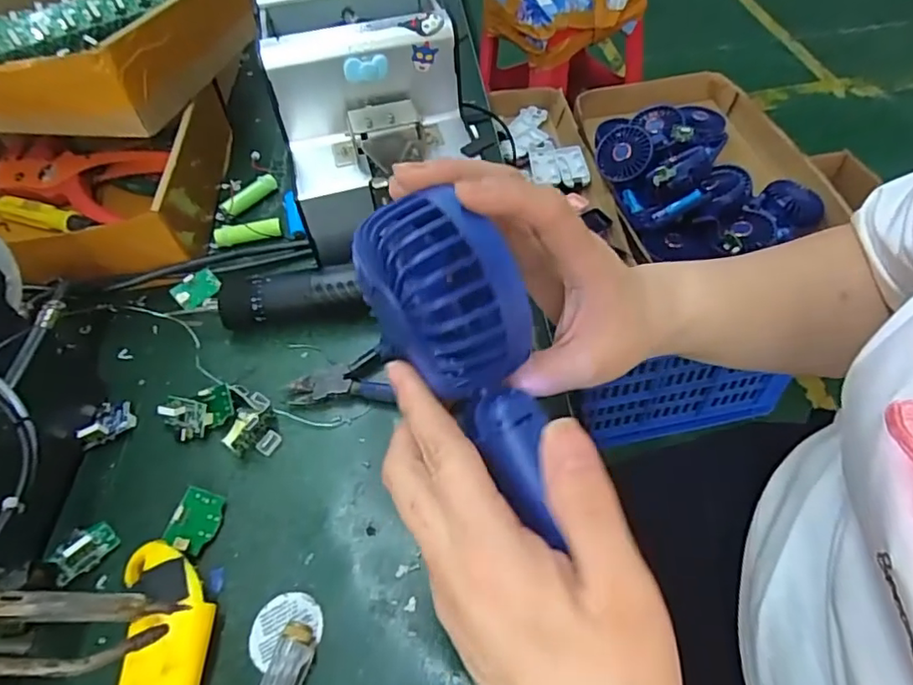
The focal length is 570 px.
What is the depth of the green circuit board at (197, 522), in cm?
30.3
